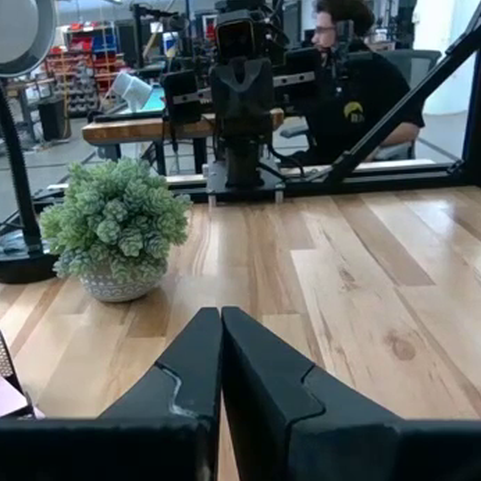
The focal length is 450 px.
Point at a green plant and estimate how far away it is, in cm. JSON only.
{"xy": [117, 223], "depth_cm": 40.4}
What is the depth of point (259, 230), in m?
0.617
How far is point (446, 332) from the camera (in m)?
0.374
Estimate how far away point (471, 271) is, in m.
0.457
